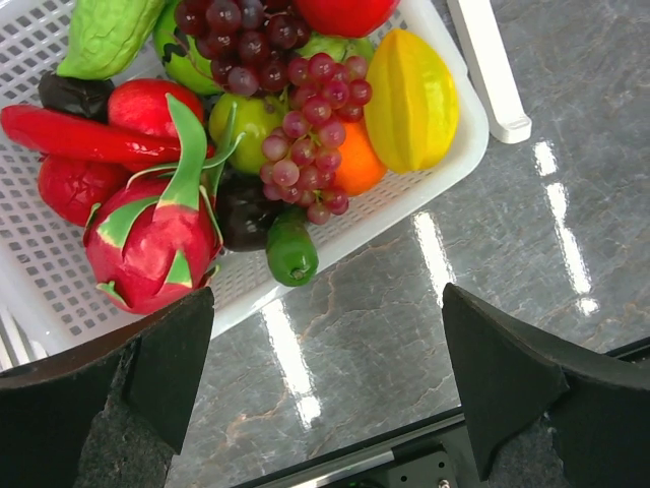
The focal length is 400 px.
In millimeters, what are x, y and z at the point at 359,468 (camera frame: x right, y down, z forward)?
(28, 224, 398)

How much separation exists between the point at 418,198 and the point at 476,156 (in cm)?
5.2

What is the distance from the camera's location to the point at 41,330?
0.880ft

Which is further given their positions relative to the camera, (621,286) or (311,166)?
(621,286)

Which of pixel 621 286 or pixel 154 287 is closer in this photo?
pixel 154 287

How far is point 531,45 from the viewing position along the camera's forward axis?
1.281 ft

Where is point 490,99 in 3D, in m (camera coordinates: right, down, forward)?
(0.149, -0.137, 0.369)

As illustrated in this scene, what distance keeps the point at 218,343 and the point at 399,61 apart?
0.291 m

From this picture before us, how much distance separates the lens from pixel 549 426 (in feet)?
0.250

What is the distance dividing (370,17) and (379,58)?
0.029m

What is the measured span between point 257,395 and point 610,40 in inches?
19.69

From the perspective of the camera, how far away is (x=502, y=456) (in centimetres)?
9.7

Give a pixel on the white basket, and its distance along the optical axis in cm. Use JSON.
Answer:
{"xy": [355, 219], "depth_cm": 29.8}

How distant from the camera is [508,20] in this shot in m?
0.387

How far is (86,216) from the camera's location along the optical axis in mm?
307

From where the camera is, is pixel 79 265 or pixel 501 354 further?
pixel 79 265

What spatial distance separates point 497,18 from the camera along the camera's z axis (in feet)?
1.267

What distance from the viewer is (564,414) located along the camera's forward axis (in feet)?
0.234
